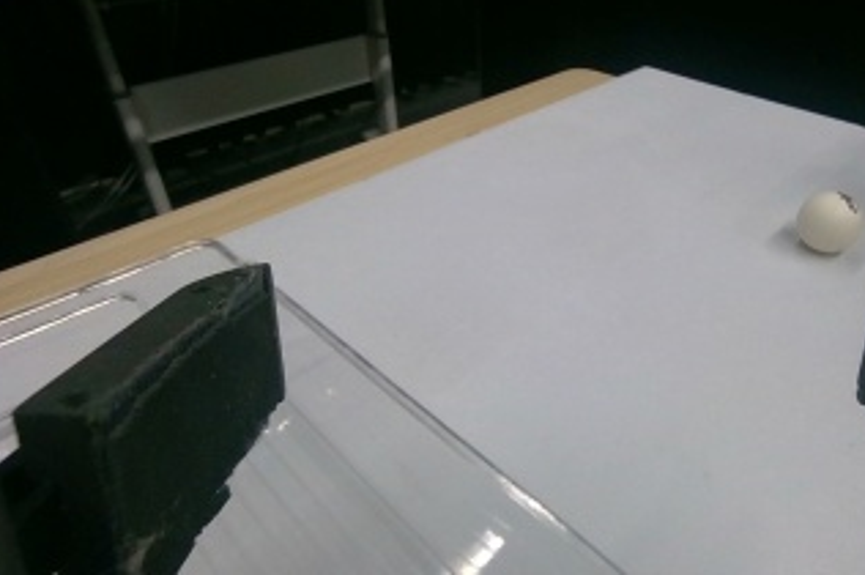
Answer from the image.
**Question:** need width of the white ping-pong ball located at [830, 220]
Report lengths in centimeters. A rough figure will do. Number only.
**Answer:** 4

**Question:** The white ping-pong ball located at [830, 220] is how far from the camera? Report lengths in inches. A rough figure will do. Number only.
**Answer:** 15

